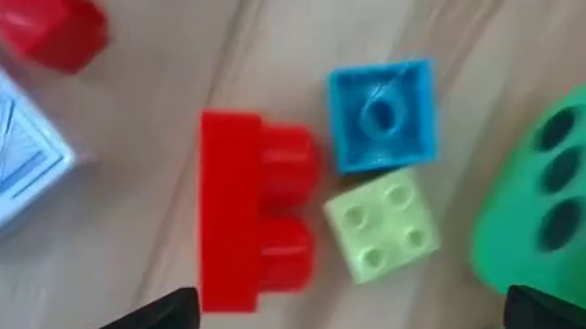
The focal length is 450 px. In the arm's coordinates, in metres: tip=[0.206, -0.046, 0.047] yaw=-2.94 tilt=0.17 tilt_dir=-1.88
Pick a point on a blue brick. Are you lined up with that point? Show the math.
Blue brick: pixel (381, 114)
Where the gripper would land: (329, 244)
Gap right in the image: about 0.015 m
Gap up in the image: about 0.048 m
Image right, in the arm's axes = (cos(yaw), sin(yaw)) = (cos(-2.94), sin(-2.94)) = (-0.980, -0.200)
Image up, in the arm's axes = (-sin(yaw), cos(yaw)) = (0.200, -0.980)
Move = gap right * image right + gap up * image up = 0.015 * (-0.980, -0.200) + 0.048 * (0.200, -0.980) = (-0.005, -0.050) m
Goal = tip + move = (0.206, -0.046) + (-0.005, -0.050) = (0.201, -0.096) m
Length of the move = sqrt((-0.005)^2 + (-0.050)^2) = 0.050 m
Lined up (within 0.02 m)? 0.050 >= 0.02, so no
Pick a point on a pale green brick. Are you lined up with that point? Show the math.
Pale green brick: pixel (382, 226)
Where the gripper would land: (329, 244)
Gap right in the image: about 0.016 m
Gap up in the image: about 0.011 m
Image right, in the arm's axes = (cos(yaw), sin(yaw)) = (cos(-2.94), sin(-2.94)) = (-0.980, -0.200)
Image up, in the arm's axes = (-sin(yaw), cos(yaw)) = (0.200, -0.980)
Move = gap right * image right + gap up * image up = 0.016 * (-0.980, -0.200) + 0.011 * (0.200, -0.980) = (-0.013, -0.014) m
Goal = tip + move = (0.206, -0.046) + (-0.013, -0.014) = (0.193, -0.060) m
Length of the move = sqrt((-0.013)^2 + (-0.014)^2) = 0.019 m
Lined up (within 0.02 m)? 0.019 < 0.02, so yes
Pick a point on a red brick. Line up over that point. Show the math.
Red brick: pixel (251, 230)
Where the gripper would land: (329, 244)
Gap right in the image: about -0.028 m
Gap up in the image: about 0.013 m
Image right, in the arm's axes = (cos(yaw), sin(yaw)) = (cos(-2.94), sin(-2.94)) = (-0.980, -0.200)
Image up, in the arm's axes = (-sin(yaw), cos(yaw)) = (0.200, -0.980)
Move = gap right * image right + gap up * image up = -0.028 * (-0.980, -0.200) + 0.013 * (0.200, -0.980) = (0.030, -0.007) m
Goal = tip + move = (0.206, -0.046) + (0.030, -0.007) = (0.236, -0.053) m
Length of the move = sqrt(0.030^2 + (-0.007)^2) = 0.031 m
Lined up already (within 0.02 m)? 0.031 >= 0.02, so no
